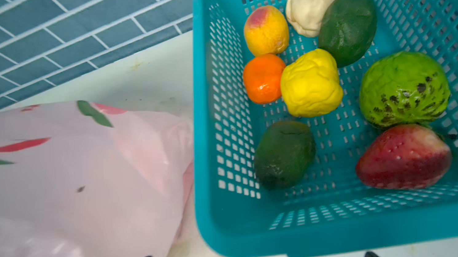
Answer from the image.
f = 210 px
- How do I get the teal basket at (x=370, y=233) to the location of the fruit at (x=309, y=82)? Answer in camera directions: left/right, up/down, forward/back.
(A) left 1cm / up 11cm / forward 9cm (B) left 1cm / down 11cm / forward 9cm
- A
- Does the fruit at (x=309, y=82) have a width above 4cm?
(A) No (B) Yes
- B
